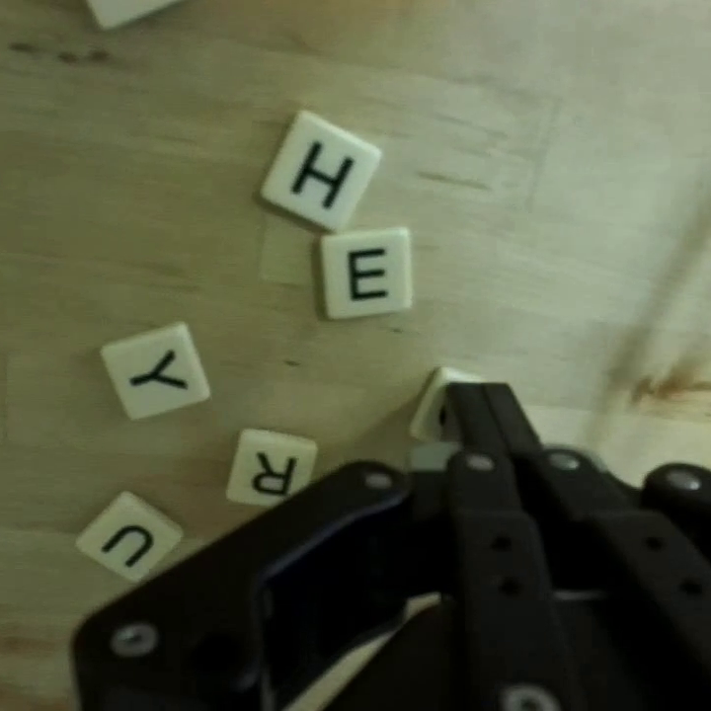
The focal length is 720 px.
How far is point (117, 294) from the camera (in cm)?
15.5
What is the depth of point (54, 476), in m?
0.171
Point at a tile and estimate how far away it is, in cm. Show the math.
Pixel: (327, 159)
Edges: (299, 216), (342, 129)
Apparent size = √((342 - 299)² + (216 - 129)²) = 97 px
Physical size ≈ 1.9 cm
Depth = focal length × physical size / apparent size = 720 × 1.9 / 97 = 14.1 cm
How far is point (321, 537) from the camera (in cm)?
10.4
